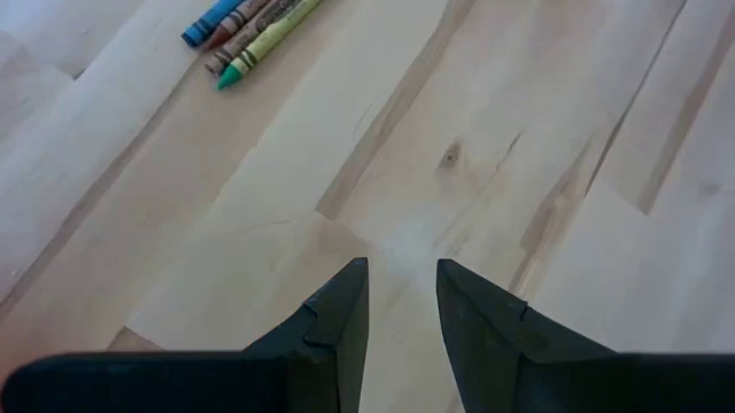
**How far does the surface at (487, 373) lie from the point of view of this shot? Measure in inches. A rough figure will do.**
3 in

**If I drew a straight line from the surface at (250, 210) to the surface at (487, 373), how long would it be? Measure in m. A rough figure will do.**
0.15 m

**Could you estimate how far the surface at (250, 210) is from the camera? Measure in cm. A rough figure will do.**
19 cm

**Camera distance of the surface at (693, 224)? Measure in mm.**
237 mm

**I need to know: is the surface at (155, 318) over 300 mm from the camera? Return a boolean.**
false

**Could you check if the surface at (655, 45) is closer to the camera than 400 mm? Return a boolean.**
true

